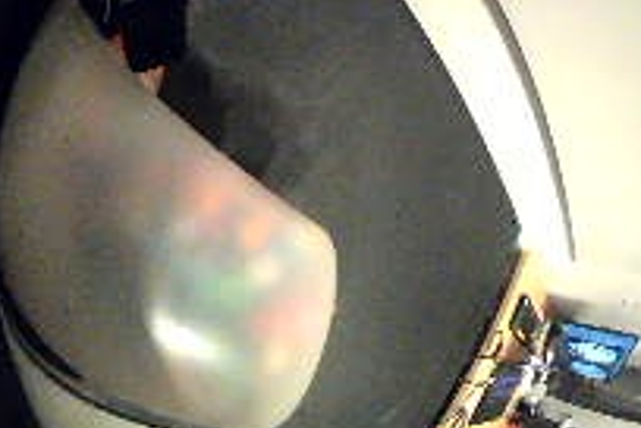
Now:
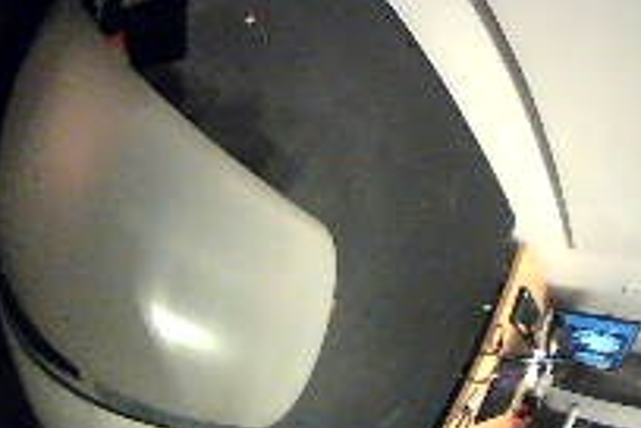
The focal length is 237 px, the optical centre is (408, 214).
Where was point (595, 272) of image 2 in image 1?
[595, 283]
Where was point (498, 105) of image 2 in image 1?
[507, 114]
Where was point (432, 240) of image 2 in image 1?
[436, 244]
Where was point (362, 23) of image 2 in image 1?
[379, 27]
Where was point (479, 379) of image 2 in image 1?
[476, 382]
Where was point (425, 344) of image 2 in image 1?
[425, 345]
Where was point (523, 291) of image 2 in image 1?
[523, 298]
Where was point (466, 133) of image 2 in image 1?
[475, 140]
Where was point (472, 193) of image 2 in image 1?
[478, 199]
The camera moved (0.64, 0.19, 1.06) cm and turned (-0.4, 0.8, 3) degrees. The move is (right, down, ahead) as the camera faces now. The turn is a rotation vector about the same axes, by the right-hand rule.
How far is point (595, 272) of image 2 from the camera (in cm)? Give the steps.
Match in image 1: (595, 283)
Lens distortion: too large to triangulate
Estimated depth ≈ 77.3 cm
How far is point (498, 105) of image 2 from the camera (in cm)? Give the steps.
Match in image 1: (507, 114)
Lens distortion: too large to triangulate
Estimated depth ≈ 50.0 cm
